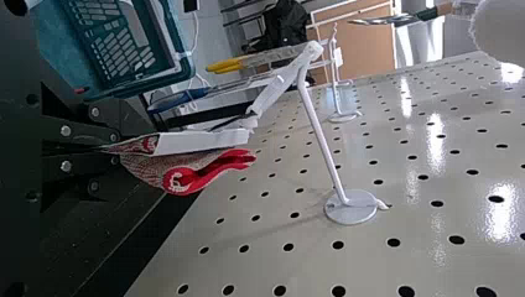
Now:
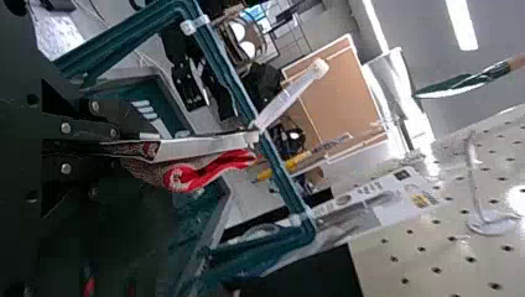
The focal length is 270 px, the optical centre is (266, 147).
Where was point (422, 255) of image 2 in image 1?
[287, 130]
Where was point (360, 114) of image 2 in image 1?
hidden
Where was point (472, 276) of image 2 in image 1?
[302, 139]
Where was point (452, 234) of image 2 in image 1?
hidden
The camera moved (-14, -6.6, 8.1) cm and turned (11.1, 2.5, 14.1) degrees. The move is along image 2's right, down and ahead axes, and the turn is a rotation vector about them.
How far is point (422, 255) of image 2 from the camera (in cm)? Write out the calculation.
Match in image 1: (287, 130)
Lens distortion: small
With the camera's turn undone = (287, 130) rotated by (-11.1, -2.5, -14.1) degrees = (277, 179)
Shift in x = 277 - 422 = -145 px
Pixels from centre = 277 - 266 = 11 px
Depth = (focal length * move right - pixels from centre * move ahead) / shift = (270 * (-14) - 11 * 8.1) / (-145) = (-3780 - 89.1) / (-145) = -3869.1 / (-145) = 26.7 cm
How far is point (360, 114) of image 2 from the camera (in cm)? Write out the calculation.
Match in image 1: hidden, so can't triangulate
Estimated depth: about 359.0 cm
